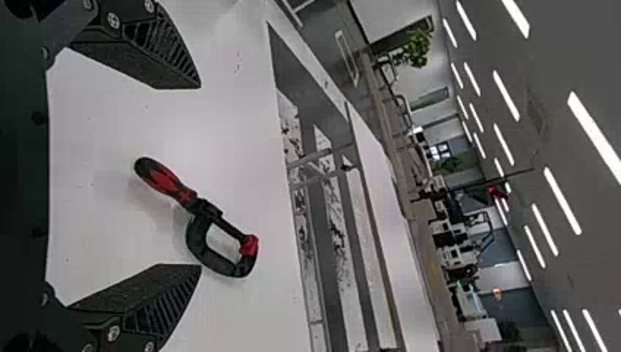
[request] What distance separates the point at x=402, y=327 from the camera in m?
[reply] 1.06
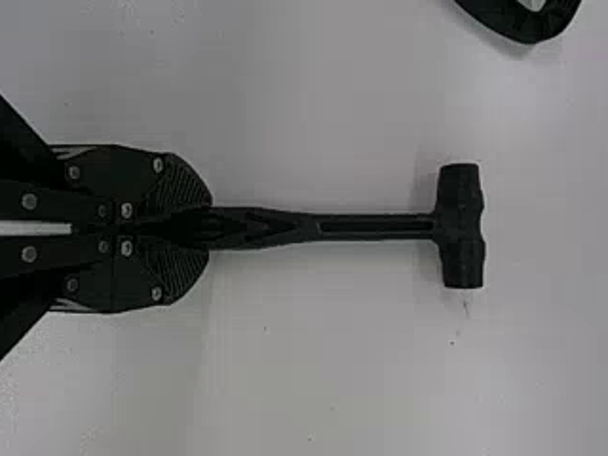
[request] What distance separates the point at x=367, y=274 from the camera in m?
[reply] 0.23
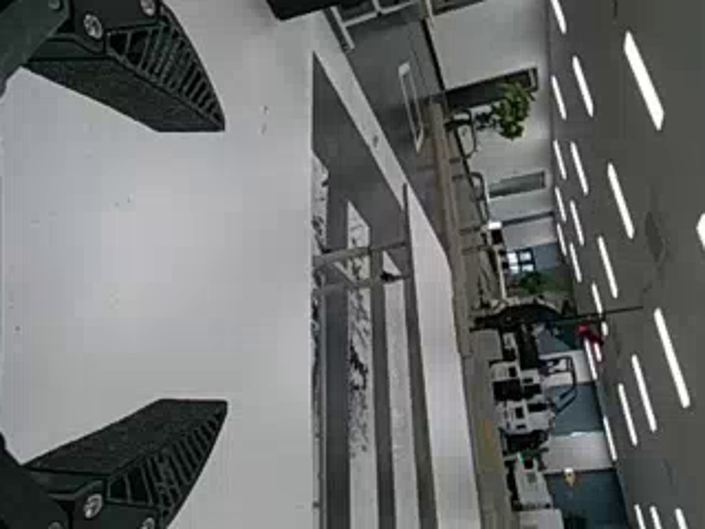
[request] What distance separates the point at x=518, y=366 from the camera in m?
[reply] 9.25
